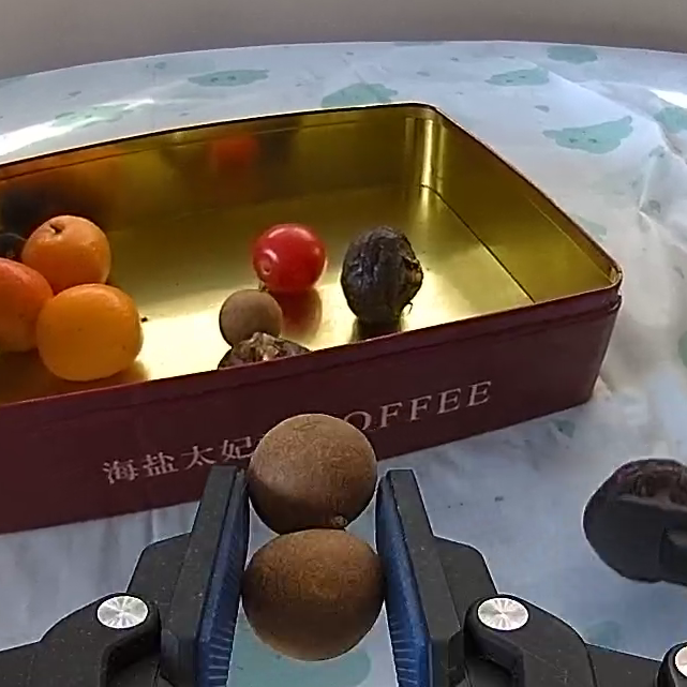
If the tangerine seen at 88,327 slid into the red tomato seen at 290,254, which way would the red tomato seen at 290,254 get knocked from the camera's view, right or left?
=> right
If the red tomato seen at 290,254 were in the middle of the frame, which direction, right or left, would the camera turn to put the tangerine seen at 88,327 there instead?
=> left
